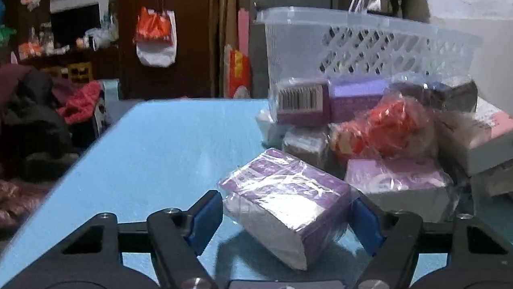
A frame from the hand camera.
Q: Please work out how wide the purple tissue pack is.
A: 5.9 cm.
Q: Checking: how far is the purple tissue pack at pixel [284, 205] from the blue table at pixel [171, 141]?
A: 20.1 cm.
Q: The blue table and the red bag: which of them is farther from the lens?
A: The blue table.
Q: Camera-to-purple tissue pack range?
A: 13.0 cm.
